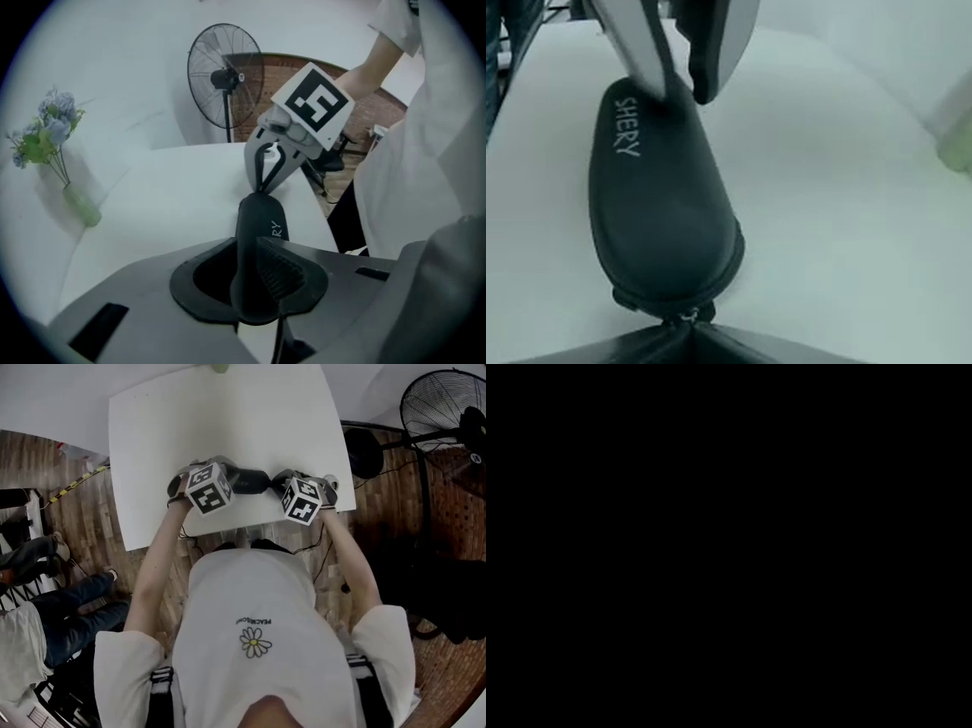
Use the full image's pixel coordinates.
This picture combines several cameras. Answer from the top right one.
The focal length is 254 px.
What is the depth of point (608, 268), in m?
0.114
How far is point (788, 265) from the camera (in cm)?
16.3
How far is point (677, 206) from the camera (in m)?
0.116
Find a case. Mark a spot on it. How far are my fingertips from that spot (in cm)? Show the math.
Where the fingertips would meet: at (678, 320), depth ≈ 10.7 cm
Case: at (655, 194), depth ≈ 11.8 cm
Forward = object depth − fingertip depth = 11.8 − 10.7 = 1.1 cm
Right of the fingertips ≈ -1.1 cm
Down from the fingertips ≈ -5.6 cm
Distance = √(forward² + right² + down²) = √(1.1² + (-1.1)² + (-5.6)²) = 5.8 cm
